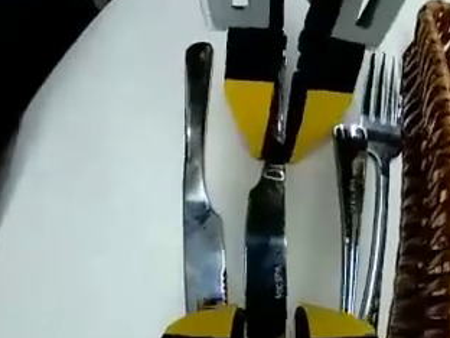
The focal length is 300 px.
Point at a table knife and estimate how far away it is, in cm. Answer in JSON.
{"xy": [267, 246], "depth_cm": 13.4}
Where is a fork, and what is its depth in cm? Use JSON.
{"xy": [382, 109], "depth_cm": 16.9}
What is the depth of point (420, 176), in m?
0.128
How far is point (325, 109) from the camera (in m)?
0.127
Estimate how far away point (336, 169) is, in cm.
15.3
